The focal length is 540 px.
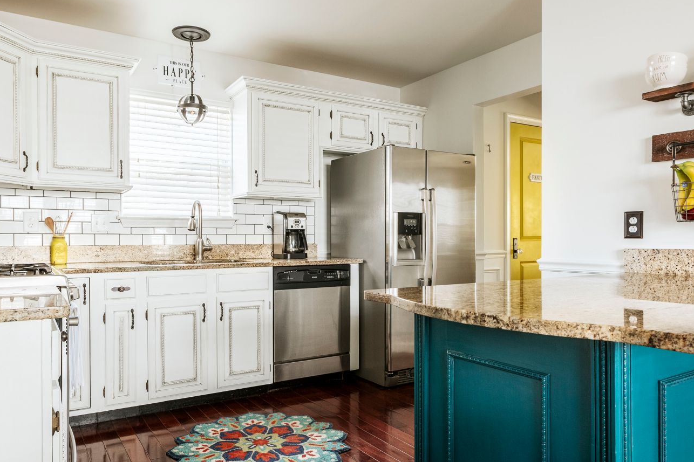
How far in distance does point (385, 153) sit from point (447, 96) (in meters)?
1.14

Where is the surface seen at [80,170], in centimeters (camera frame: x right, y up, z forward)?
(-167, 38, 327)

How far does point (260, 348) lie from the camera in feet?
11.8

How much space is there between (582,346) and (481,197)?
11.1 feet

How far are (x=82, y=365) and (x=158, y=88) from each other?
84.4 inches

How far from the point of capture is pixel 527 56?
407 cm

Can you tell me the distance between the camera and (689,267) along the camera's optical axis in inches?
94.4

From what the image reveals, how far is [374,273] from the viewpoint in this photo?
3982mm

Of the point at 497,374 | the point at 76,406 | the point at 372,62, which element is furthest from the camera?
the point at 372,62

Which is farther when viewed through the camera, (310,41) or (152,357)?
(310,41)

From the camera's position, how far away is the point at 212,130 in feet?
13.6

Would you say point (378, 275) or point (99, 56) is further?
point (378, 275)

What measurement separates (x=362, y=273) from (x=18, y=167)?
2.39 meters

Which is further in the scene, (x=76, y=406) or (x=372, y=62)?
(x=372, y=62)

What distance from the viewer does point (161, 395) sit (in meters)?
3.18

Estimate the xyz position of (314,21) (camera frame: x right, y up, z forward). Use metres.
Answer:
(-0.23, 1.41, 3.71)

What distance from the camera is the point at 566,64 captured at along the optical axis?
9.86ft

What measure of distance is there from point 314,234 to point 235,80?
1388mm

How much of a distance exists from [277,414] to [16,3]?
301cm

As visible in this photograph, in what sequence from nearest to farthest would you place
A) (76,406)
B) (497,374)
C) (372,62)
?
(497,374) → (76,406) → (372,62)

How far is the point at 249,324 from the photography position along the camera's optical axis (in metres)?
3.55

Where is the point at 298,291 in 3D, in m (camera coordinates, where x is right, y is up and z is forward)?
(-0.35, -0.44, 3.78)

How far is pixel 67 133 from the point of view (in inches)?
128
